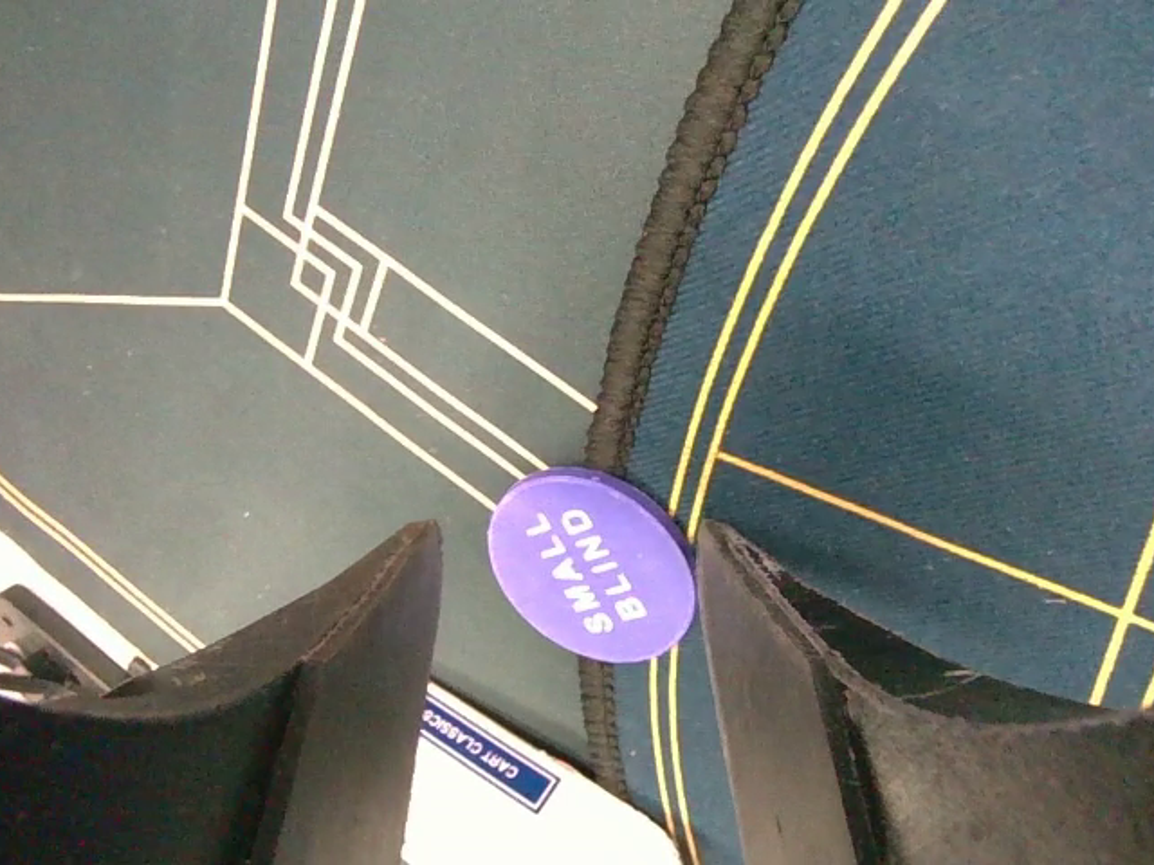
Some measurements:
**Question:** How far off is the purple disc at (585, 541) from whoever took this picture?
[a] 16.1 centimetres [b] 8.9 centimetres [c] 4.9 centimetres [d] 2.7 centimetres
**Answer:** a

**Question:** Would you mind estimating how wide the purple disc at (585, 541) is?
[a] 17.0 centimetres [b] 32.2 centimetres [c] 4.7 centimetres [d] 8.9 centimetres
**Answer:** c

